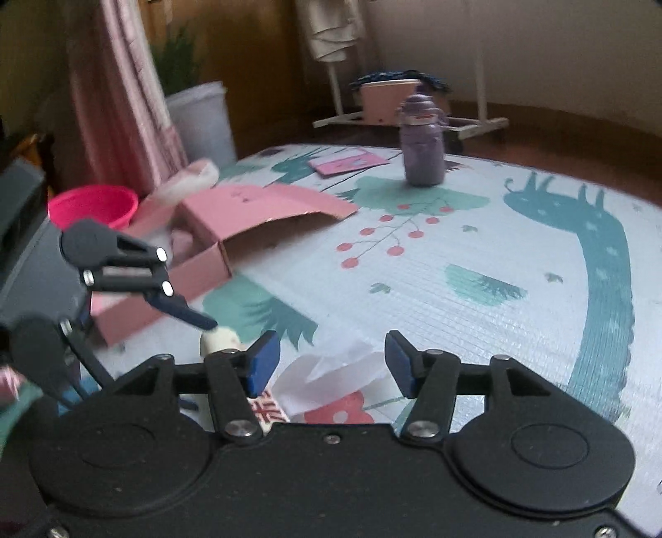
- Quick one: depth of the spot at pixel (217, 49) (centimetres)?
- Approx. 133.3 centimetres
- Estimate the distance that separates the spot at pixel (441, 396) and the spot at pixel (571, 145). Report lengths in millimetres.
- Approx. 1479 millimetres
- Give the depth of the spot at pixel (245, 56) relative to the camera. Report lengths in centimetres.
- Approx. 144.8 centimetres
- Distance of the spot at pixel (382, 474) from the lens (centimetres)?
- Approx. 4.3 centimetres
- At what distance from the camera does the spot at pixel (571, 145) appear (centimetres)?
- Approx. 96.6 centimetres
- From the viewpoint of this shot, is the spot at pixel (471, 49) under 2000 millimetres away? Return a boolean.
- True
